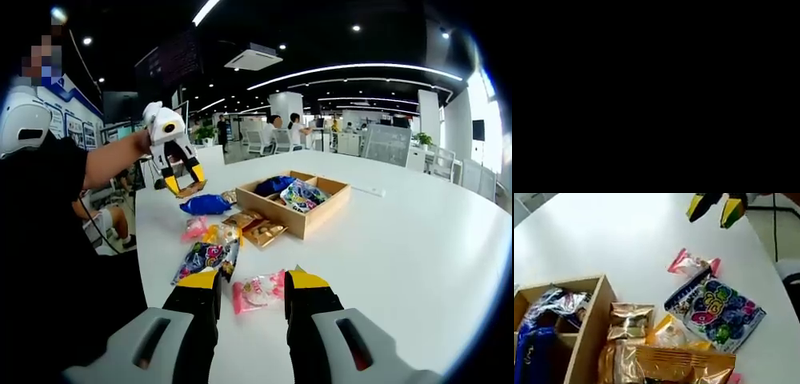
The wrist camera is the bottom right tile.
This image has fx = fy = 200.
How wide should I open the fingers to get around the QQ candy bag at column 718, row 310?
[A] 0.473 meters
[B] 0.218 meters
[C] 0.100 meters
C
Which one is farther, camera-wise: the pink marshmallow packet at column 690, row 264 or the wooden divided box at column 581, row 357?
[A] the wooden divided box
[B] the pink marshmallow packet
B
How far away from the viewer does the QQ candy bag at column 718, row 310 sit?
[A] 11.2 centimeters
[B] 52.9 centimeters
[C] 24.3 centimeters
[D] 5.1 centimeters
C
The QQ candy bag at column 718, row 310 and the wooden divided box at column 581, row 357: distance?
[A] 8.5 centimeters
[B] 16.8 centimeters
B
